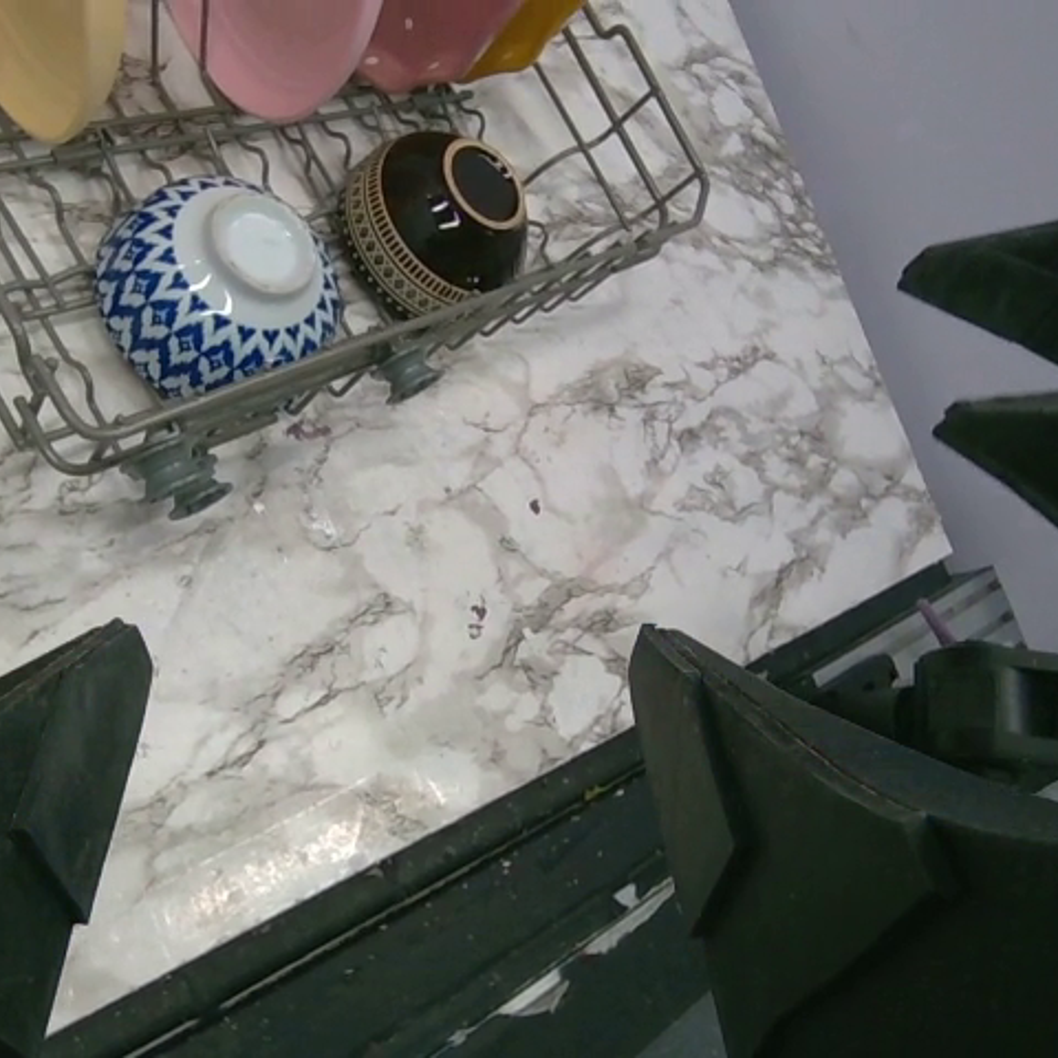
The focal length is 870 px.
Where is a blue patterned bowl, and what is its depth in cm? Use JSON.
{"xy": [217, 283], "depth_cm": 36.4}
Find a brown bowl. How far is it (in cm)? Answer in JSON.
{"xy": [435, 221], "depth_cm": 44.2}
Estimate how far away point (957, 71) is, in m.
0.702
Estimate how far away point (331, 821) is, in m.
0.395
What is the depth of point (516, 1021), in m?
0.415
